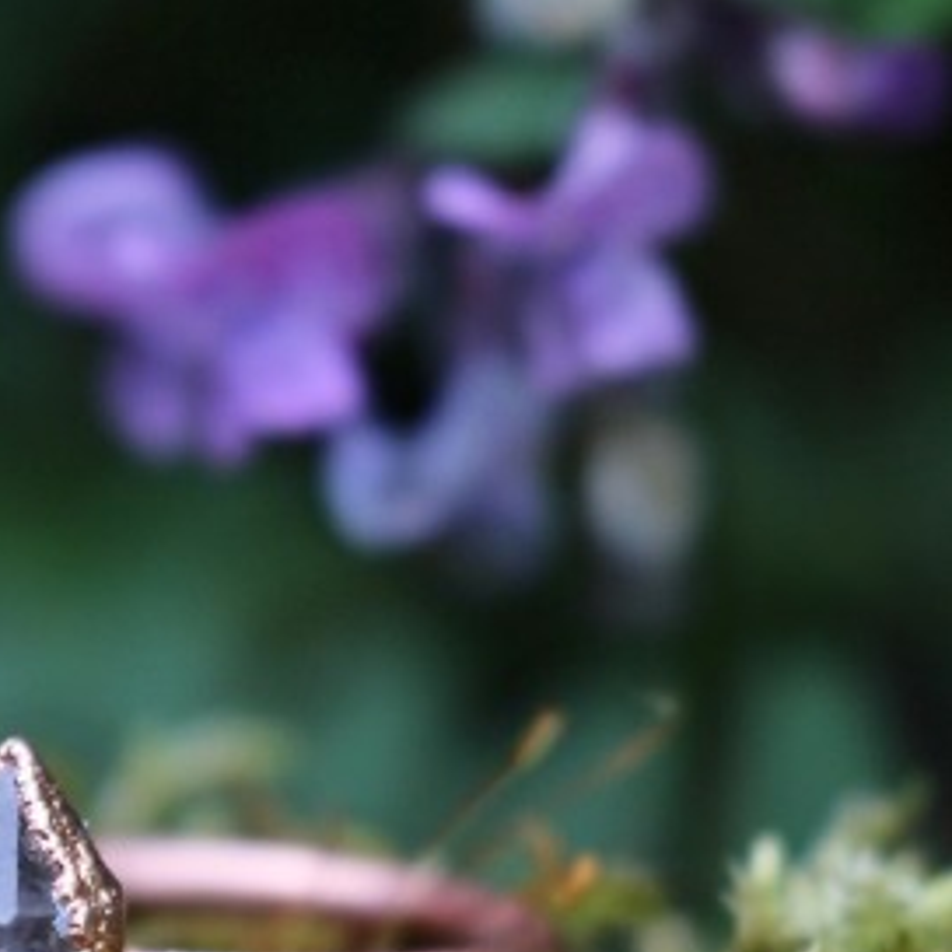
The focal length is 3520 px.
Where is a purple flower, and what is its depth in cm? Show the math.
Position in the image: (211, 295)
Opposite edges: (12, 218), (358, 355)
Size in the image = √((358 − 12)² + (355 − 218)²) = 372 px
Real size ≈ 1.5 cm
Depth = focal length × real size ÷ size in the image = 3520 × 1.5 ÷ 372 = 14.2 cm
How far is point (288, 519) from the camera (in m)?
0.174
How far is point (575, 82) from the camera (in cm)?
14.0
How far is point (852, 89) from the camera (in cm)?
13.5
